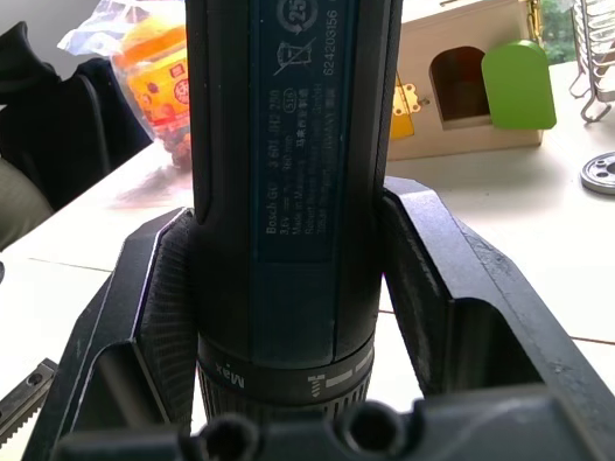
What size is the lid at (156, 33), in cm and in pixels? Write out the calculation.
Real span ≈ 7.7 cm
Opposite edges: (120, 52), (178, 23)
Apparent span = √((178 − 120)² + (52 − 23)²) = 65 px
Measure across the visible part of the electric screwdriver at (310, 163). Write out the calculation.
Real span ≈ 3.2 cm
Opposite edges: (193, 163), (384, 163)
Apparent span = 384 − 193 = 191 px
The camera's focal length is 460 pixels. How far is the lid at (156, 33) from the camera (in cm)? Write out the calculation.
Depth = focal length × real span / apparent span = 460 × 7.7 / 65 = 54.5 cm
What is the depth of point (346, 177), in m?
0.072
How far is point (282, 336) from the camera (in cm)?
8.0
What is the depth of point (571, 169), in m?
0.286
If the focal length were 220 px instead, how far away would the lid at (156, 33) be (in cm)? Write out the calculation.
Depth = focal length × real span / apparent span = 220 × 7.7 / 65 = 26.1 cm
